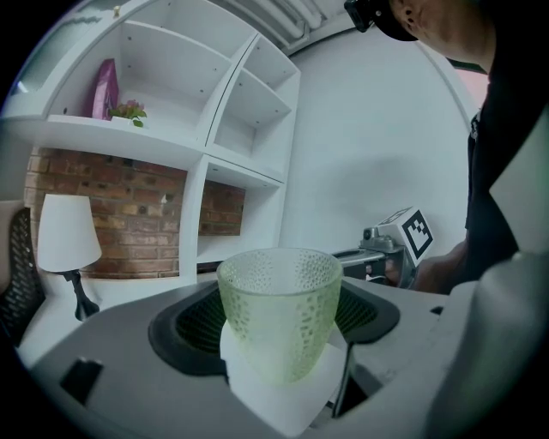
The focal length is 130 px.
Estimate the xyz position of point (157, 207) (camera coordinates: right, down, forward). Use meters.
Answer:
(-0.468, -0.044, 0.404)

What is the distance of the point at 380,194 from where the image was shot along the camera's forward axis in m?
0.399

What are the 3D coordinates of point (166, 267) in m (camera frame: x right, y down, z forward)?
(-0.477, 0.217, 0.445)

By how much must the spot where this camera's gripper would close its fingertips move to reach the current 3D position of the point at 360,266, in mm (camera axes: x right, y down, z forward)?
(98, 7, 30)

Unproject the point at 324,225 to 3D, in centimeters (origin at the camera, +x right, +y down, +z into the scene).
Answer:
(21.0, 3.3, 54.0)

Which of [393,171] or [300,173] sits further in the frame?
[300,173]

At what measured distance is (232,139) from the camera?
1.732ft

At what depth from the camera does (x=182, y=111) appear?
34.9 cm

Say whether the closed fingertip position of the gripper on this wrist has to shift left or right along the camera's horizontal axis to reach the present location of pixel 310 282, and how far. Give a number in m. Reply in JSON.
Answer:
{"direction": "right", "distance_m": 0.018}

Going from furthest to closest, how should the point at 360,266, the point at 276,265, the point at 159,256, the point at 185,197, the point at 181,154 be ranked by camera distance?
the point at 159,256, the point at 185,197, the point at 181,154, the point at 360,266, the point at 276,265

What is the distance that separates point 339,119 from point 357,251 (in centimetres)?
64.3

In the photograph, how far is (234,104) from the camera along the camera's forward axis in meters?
0.424

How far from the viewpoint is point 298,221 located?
2.065 ft

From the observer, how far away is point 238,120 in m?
0.523

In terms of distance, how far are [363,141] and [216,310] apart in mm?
664

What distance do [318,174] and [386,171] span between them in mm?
287

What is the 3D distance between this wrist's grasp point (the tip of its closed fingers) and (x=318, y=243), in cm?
48.0

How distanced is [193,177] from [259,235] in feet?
1.035

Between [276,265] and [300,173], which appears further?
[300,173]

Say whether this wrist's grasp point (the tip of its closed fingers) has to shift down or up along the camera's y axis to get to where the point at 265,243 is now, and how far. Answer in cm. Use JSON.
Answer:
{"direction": "down", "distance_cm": 4.2}

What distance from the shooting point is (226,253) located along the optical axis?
34.6cm

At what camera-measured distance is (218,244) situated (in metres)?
0.416

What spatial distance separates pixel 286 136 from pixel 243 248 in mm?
454

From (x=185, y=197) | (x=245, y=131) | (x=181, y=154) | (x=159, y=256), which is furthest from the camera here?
(x=245, y=131)

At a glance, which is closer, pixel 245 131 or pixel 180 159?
pixel 180 159

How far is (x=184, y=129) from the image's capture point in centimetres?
37.5

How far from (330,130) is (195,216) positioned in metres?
0.672
